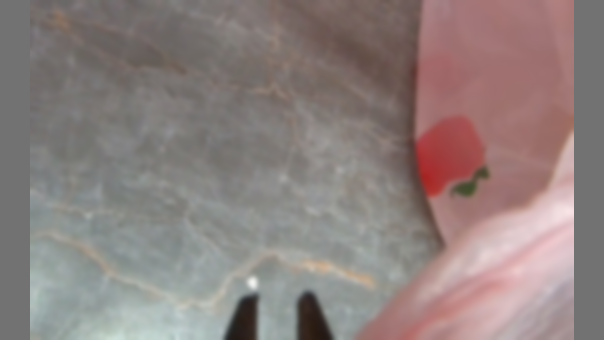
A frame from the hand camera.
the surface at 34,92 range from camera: 0.17 m.
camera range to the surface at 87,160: 0.19 m.
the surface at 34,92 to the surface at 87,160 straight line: 0.04 m.
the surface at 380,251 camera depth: 0.25 m.
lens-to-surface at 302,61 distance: 0.23 m.
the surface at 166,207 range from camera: 0.20 m.
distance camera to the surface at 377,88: 0.25 m.
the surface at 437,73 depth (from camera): 0.24 m.
